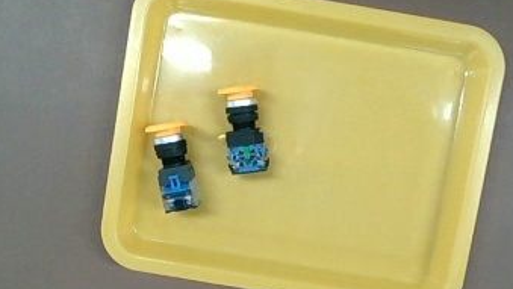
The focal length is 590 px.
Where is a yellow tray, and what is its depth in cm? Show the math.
Pixel: (376, 99)
Edges: (116, 116), (483, 177)
Size in pixels = √((483 − 116)² + (177 − 116)²) = 372 px
True size ≈ 33.6 cm
Distance from the camera = focal length × true size / size in pixels = 590 × 33.6 / 372 = 53.3 cm
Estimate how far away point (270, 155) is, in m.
0.552
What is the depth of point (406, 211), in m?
0.555
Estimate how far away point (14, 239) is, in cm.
56.3
